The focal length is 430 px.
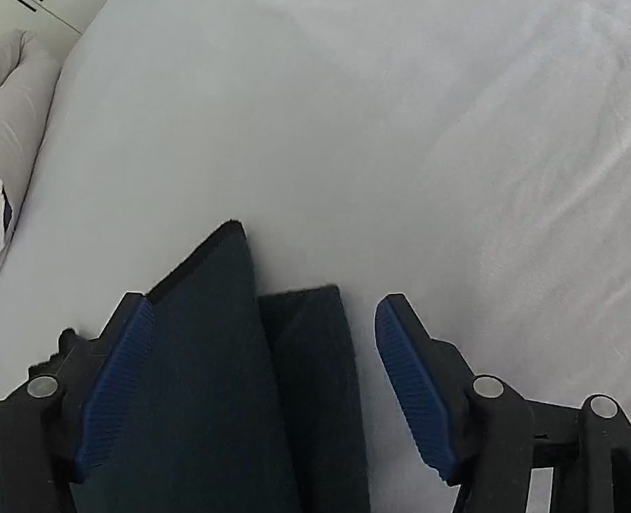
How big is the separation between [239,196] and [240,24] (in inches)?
7.41

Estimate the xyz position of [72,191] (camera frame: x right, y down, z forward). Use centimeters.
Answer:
(-28.0, -7.0, 43.6)

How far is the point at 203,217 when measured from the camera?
0.243 m

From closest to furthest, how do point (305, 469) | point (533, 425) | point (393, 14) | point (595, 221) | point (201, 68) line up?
point (533, 425) < point (595, 221) < point (305, 469) < point (393, 14) < point (201, 68)

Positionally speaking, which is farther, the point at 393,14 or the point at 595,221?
the point at 393,14

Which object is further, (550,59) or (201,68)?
(201,68)

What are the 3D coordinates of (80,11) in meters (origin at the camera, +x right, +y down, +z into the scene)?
(-1.326, -1.378, 1.889)

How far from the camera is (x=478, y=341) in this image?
12.6 centimetres

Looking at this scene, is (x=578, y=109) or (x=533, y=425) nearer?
(x=533, y=425)

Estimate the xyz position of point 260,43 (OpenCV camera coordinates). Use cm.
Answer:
(-3.8, -15.5, 28.5)

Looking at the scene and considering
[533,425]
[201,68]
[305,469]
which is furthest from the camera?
[201,68]

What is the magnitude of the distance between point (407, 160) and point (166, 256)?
15.9 cm

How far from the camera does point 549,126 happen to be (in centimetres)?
12.8

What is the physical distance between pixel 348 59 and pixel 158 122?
0.204 meters

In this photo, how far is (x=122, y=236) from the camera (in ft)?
0.993

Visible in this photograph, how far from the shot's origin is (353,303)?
0.161 metres

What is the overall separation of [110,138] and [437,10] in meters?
0.367

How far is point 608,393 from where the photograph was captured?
93 millimetres

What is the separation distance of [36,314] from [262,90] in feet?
1.054

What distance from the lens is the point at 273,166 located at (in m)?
0.221

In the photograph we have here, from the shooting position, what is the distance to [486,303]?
0.128 metres

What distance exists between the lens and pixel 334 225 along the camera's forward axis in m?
0.181

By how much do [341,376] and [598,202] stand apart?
0.103m
